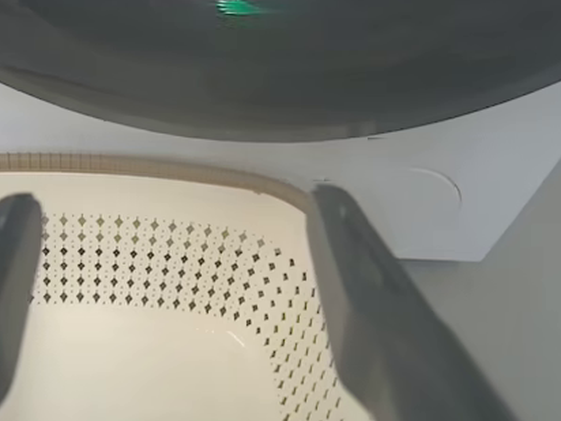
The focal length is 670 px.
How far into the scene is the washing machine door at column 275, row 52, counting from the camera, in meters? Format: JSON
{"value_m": 0.318}
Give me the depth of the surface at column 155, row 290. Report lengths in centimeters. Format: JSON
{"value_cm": 48.7}
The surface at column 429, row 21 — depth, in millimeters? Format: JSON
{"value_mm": 315}
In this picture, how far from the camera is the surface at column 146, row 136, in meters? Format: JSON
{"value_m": 0.405}
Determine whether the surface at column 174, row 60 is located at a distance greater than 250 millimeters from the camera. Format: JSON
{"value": true}
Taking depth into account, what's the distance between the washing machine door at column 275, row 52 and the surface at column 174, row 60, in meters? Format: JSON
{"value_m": 0.050}
